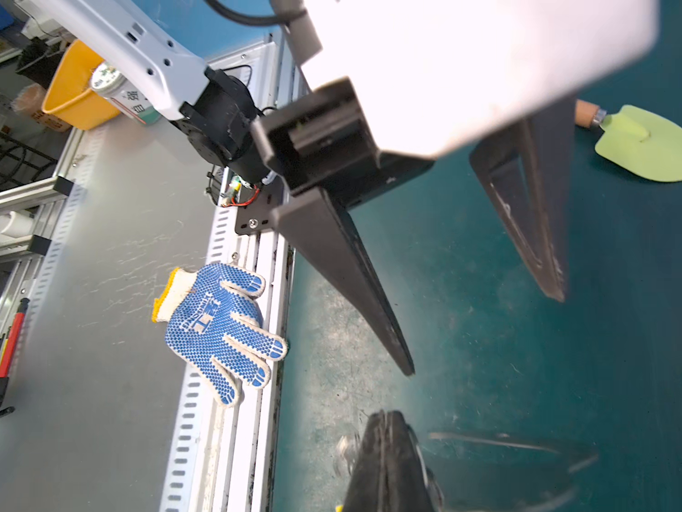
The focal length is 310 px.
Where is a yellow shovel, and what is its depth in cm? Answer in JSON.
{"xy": [645, 143], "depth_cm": 32.0}
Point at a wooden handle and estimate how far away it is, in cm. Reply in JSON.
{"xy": [587, 119], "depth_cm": 34.3}
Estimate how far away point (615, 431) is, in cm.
25.8
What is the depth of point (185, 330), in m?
0.401
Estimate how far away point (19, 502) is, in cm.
39.8
